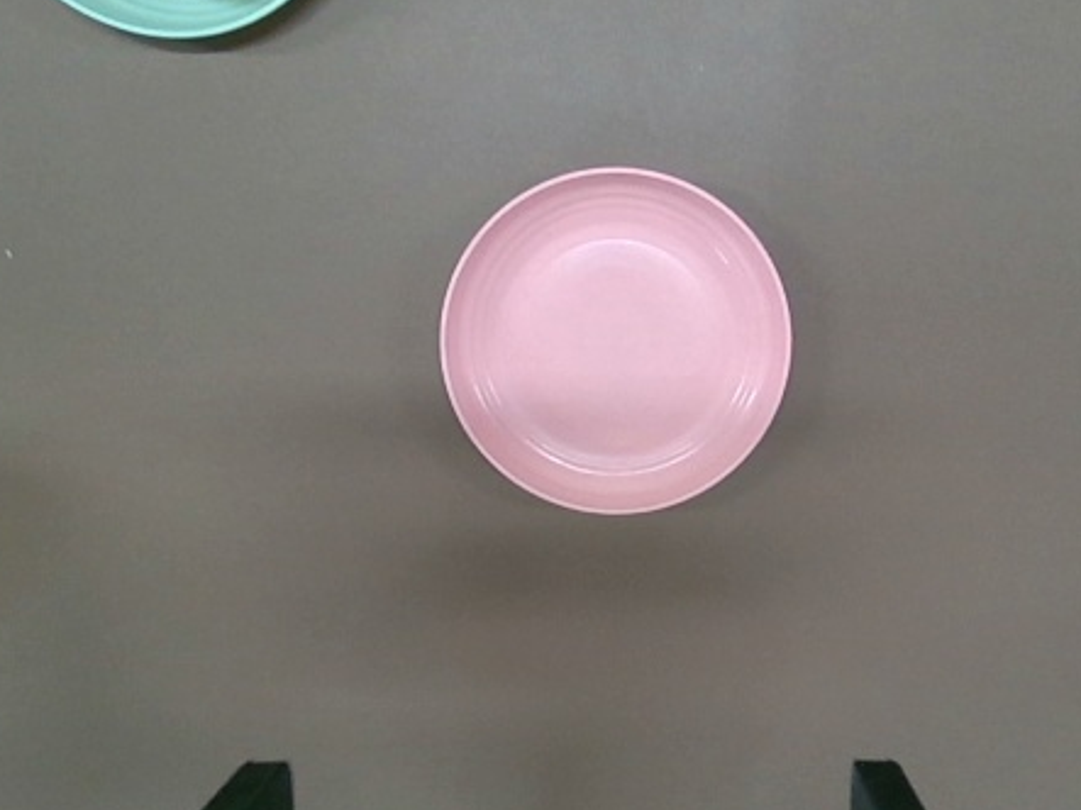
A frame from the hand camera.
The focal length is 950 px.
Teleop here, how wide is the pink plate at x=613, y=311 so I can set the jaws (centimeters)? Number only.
19.7

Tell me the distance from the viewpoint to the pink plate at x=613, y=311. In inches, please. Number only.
21.7

